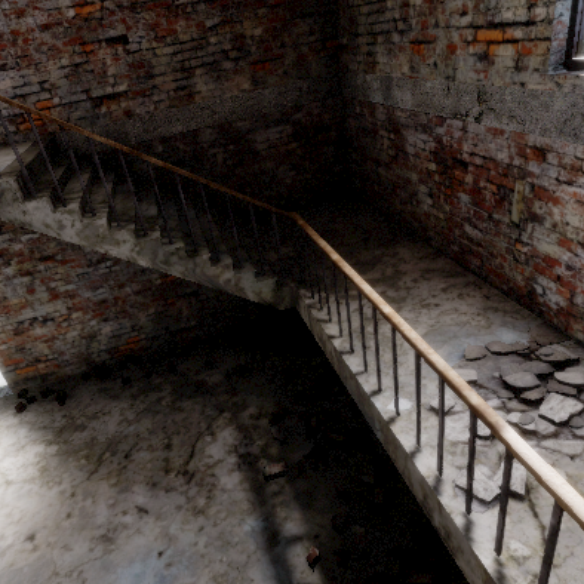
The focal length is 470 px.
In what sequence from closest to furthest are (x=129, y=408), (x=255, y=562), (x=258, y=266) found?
(x=255, y=562) < (x=258, y=266) < (x=129, y=408)

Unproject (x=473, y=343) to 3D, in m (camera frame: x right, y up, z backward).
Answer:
(1.41, -0.41, -3.81)

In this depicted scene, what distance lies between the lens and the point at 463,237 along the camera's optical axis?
472 cm

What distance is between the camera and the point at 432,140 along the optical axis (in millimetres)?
4789

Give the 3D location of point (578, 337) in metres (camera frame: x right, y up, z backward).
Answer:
(2.08, -0.34, -3.62)

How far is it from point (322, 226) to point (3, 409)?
5.42m

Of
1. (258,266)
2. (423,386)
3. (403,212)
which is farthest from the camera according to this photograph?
(403,212)

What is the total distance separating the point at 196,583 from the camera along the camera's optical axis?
4197 millimetres

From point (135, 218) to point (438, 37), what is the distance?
324 centimetres

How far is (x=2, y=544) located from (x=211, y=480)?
2291 millimetres

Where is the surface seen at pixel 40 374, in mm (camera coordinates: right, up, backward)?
(-3928, -1288, -7106)

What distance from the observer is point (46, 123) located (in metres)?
5.71

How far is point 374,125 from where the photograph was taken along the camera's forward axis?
592cm

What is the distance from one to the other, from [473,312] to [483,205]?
0.94m

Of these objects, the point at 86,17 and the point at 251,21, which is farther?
the point at 251,21

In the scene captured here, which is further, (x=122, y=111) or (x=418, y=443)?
(x=122, y=111)

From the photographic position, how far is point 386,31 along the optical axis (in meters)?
5.08

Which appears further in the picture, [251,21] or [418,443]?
[251,21]

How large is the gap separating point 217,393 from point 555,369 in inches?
169

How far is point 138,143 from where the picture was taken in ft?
20.1

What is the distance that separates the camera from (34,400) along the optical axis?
6.85m

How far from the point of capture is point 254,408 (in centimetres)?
611

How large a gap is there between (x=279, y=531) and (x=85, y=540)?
204 cm
